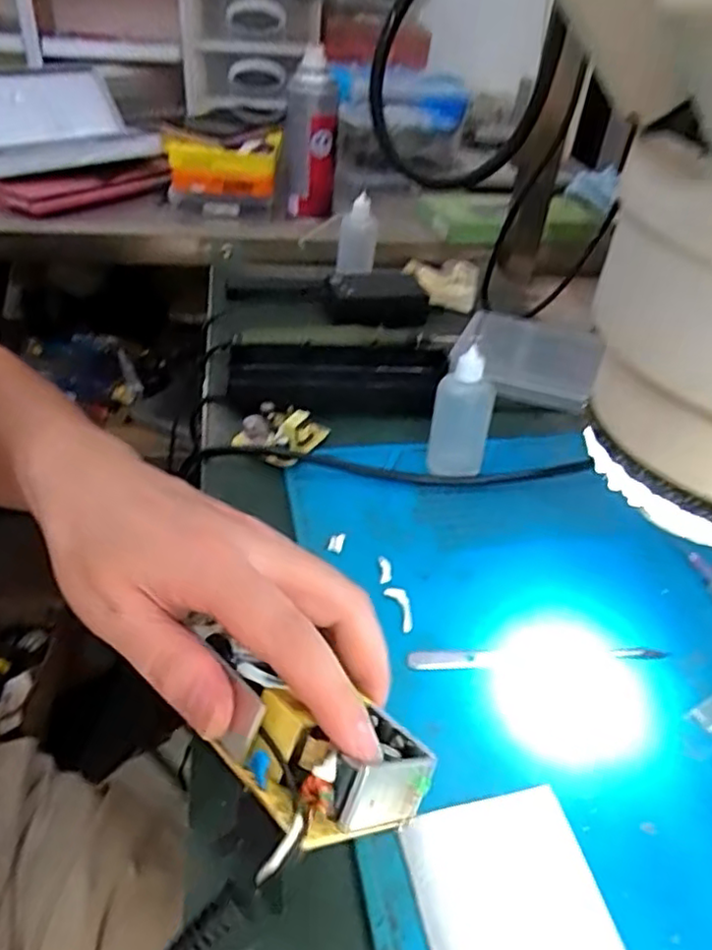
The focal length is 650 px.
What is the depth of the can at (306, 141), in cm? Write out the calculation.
Edges: (314, 45), (304, 218)
Real span ≈ 17.8 cm
Span in the image = √((314 − 304)² + (218 − 45)²) = 173 px
Depth = focal length × real span / span in the image = 650 × 17.8 / 173 = 66.9 cm
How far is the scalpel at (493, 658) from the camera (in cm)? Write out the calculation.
Edges: (407, 660), (663, 658)
Real span ≈ 12.5 cm
Span in the image = √((663 − 407)² + (660 − 658)²) = 256 px
Depth = focal length × real span / span in the image = 650 × 12.5 / 256 = 31.7 cm
